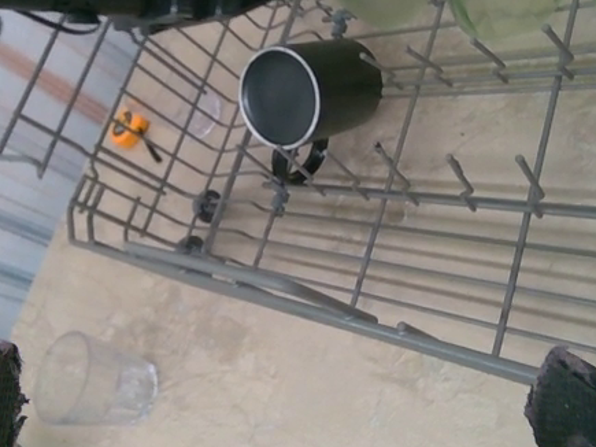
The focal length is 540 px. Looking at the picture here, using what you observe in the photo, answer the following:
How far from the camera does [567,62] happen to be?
0.41 meters

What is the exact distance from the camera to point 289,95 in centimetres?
41.0

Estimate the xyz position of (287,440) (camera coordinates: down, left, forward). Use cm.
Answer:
(17.1, 0.9, 43.6)

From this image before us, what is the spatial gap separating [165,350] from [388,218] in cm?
26.9

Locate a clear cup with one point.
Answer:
(96, 377)

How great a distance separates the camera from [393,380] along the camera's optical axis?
1.324 feet

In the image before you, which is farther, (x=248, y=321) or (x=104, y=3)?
(x=248, y=321)

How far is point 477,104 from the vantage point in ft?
1.47

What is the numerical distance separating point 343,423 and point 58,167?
0.66 metres

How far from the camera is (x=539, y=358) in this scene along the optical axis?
35.3cm

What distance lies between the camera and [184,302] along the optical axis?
0.56 metres

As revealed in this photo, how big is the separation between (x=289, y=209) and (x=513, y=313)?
0.747ft

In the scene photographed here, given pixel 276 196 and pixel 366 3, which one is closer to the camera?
pixel 366 3

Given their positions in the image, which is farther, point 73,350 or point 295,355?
point 73,350

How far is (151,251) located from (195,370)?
26.2cm

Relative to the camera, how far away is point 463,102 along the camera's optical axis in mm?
457

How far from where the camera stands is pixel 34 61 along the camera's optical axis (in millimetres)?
804

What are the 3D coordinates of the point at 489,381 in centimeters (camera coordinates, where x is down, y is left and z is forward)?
(10.3, -12.5, 36.6)
